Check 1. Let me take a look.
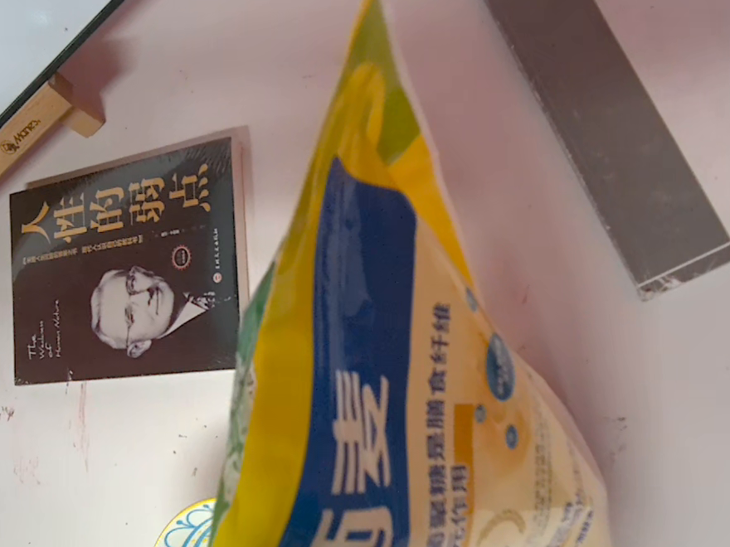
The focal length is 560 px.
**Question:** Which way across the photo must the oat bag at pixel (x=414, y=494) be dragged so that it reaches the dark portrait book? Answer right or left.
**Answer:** Left.

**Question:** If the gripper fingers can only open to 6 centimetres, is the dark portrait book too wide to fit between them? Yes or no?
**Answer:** Yes.

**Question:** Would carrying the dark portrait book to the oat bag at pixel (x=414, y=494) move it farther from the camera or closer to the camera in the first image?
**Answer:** Closer.

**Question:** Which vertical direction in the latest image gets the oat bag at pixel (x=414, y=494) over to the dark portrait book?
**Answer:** Up.

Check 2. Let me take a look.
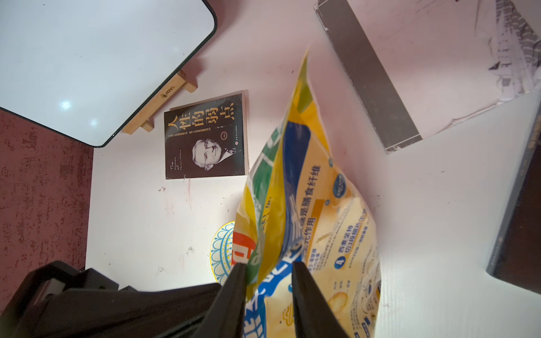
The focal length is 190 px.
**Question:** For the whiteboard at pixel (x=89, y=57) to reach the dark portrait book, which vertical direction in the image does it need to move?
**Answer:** Down.

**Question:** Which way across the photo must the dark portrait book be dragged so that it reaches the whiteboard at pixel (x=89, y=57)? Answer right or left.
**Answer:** Left.

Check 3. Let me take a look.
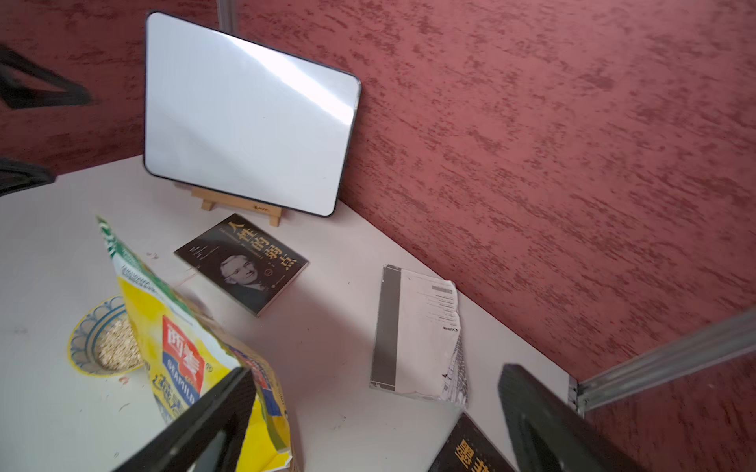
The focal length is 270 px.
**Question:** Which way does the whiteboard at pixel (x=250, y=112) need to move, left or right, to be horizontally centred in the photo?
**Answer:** Right.

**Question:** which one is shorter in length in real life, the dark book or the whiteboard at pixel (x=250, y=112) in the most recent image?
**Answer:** The dark book.

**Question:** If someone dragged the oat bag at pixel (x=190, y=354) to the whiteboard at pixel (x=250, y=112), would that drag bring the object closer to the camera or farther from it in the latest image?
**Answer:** Farther.

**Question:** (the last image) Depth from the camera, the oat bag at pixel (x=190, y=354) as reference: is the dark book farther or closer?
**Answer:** Farther.

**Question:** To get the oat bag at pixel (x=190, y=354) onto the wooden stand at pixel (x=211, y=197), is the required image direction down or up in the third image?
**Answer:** Up.

